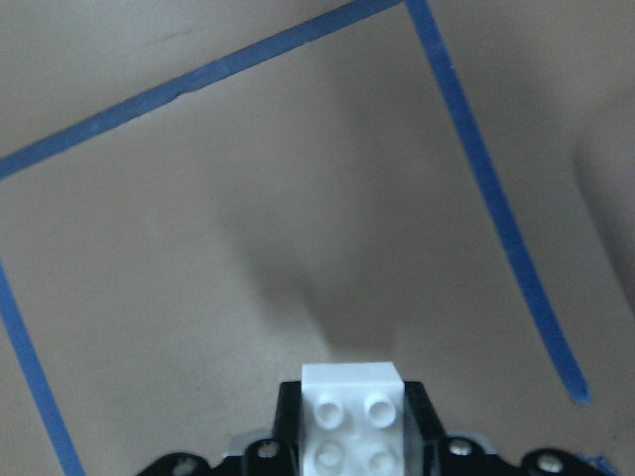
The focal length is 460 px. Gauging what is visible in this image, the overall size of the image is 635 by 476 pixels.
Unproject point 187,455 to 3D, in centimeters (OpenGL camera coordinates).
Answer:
(-3.1, -5.0, -10.7)

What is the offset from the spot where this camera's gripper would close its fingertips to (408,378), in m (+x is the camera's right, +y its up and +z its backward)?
(0.030, -0.009, -0.062)

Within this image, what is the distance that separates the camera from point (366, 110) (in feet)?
0.73

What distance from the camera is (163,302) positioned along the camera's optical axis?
0.23 meters

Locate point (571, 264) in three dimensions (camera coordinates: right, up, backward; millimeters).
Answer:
(120, -12, -218)

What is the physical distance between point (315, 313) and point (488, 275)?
0.09 metres

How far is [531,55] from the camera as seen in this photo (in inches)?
8.66

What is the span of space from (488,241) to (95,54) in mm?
215

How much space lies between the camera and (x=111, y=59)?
0.755ft

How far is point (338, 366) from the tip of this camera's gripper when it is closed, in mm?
14

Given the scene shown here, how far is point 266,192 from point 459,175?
94mm

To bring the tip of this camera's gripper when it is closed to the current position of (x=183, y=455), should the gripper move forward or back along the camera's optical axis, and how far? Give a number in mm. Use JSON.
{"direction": "back", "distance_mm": 54}

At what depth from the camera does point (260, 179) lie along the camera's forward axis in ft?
0.74

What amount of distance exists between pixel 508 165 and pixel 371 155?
0.215 ft

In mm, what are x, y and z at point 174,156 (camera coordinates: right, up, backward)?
(-72, 42, -228)

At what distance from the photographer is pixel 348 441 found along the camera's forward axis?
0.14 m

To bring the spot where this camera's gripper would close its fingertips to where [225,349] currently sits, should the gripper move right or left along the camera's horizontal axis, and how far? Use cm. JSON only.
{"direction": "left", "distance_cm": 5.9}

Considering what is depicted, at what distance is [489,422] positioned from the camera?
220mm

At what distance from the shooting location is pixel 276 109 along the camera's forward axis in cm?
22.5

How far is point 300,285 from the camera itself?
0.23 metres

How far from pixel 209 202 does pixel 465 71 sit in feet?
0.46

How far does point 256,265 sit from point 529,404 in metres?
0.15
